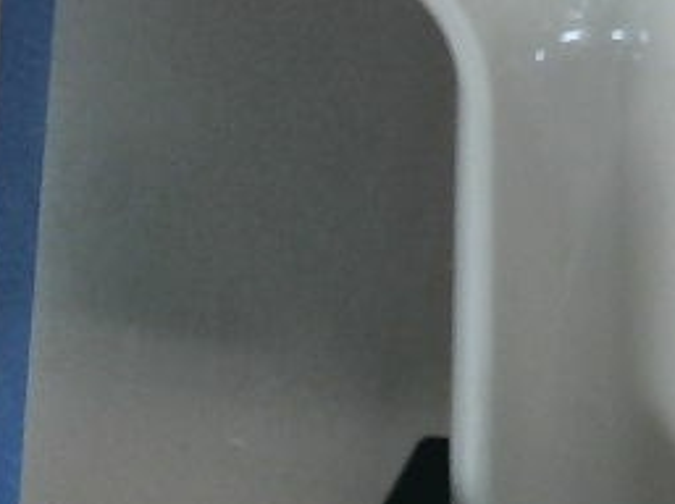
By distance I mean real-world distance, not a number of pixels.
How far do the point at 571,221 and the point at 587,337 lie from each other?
1.4 centimetres

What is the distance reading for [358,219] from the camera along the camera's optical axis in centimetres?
21.0

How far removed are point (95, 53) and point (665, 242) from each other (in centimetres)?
11.8

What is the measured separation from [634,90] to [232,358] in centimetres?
9.9

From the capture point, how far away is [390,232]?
209mm

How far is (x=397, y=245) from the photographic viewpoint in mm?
209

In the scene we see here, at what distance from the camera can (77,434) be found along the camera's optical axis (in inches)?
8.75

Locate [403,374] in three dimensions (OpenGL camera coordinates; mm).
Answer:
(11, -21, -209)

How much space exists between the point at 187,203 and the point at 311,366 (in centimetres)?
3.6

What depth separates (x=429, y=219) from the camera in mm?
207

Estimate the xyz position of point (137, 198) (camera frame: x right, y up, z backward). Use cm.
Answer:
(-3.5, 0.9, -21.8)

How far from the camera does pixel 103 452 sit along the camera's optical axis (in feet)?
0.726

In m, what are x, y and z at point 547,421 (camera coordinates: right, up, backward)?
(0.025, -0.020, -0.141)

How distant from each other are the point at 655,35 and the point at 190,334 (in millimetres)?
107

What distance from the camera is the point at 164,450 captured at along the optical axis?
219 millimetres

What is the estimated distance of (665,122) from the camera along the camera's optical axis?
0.141m

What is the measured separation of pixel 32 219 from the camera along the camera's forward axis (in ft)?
0.731
